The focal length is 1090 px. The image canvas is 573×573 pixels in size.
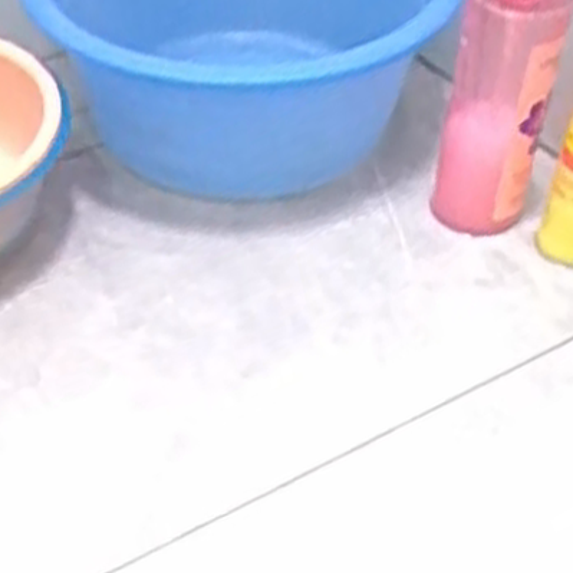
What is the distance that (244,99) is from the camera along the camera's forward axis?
899mm

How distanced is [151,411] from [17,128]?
35.6 centimetres

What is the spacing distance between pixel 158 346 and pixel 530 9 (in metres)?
0.385

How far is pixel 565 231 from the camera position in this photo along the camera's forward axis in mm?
940

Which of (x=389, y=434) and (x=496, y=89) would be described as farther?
(x=496, y=89)

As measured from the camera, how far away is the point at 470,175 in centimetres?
97.3

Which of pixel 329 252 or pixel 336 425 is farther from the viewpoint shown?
pixel 329 252

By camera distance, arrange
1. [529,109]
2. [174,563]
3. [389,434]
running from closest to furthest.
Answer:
[174,563] → [389,434] → [529,109]

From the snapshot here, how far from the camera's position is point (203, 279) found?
3.057ft

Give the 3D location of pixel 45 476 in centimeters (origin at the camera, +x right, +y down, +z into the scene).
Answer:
(-18.4, 14.4, 81.3)

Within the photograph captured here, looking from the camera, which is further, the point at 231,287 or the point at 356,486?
the point at 231,287

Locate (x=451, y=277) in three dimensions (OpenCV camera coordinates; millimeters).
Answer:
(139, -6, 956)

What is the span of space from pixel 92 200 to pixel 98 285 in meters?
0.102

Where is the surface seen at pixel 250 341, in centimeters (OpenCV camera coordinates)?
(-3.0, 4.5, 89.5)

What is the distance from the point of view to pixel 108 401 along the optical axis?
84.0cm

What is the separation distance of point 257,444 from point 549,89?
35.9 centimetres

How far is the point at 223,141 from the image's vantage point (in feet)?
3.123

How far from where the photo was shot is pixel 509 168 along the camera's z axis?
961mm

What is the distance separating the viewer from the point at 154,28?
3.908 feet

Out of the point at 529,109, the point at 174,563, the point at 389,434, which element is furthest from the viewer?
the point at 529,109

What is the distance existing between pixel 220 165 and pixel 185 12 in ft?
0.930

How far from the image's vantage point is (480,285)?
37.42 inches

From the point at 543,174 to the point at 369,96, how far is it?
0.160 meters
